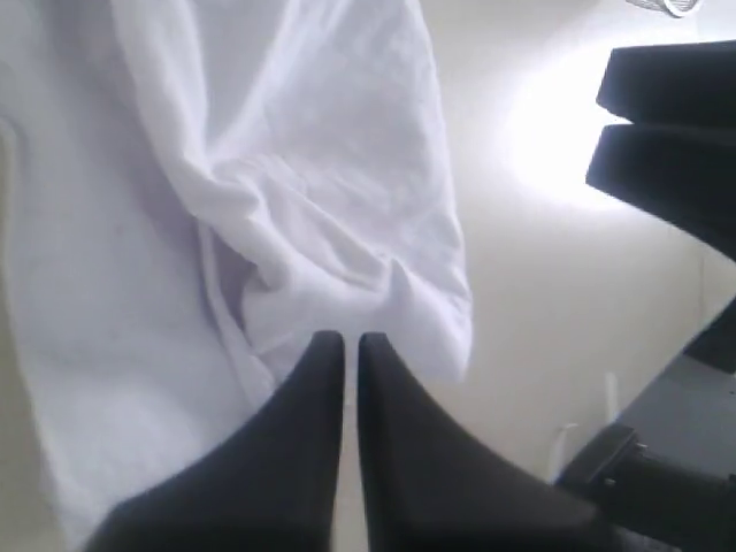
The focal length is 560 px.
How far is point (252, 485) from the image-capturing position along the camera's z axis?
0.06 meters

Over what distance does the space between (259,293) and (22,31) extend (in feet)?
0.39

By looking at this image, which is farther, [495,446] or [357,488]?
[495,446]

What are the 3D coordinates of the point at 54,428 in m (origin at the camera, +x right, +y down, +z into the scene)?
(-0.115, 0.066, 0.212)

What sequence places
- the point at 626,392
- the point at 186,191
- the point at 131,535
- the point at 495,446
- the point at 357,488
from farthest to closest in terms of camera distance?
the point at 626,392
the point at 495,446
the point at 357,488
the point at 186,191
the point at 131,535

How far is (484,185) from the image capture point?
399 mm

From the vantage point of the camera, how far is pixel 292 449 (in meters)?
0.07

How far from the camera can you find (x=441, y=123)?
0.947ft

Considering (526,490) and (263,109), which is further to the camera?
(263,109)

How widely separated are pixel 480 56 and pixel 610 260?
0.882 feet

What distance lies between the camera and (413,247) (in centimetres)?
29.4

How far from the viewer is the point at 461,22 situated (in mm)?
376

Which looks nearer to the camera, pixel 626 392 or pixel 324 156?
pixel 324 156

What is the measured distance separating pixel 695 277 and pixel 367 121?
671 mm

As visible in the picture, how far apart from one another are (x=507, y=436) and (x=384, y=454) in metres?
0.39

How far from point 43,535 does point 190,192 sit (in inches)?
5.38

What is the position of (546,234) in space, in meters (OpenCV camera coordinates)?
(0.147, -0.013, 0.462)

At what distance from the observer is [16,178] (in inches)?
8.08

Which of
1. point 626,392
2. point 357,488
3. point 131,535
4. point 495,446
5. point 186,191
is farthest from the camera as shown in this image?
point 626,392

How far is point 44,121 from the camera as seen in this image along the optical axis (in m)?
0.21

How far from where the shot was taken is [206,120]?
198 millimetres

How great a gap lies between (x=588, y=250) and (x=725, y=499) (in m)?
0.23

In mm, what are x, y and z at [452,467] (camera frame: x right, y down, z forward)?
(10, 25, 66)
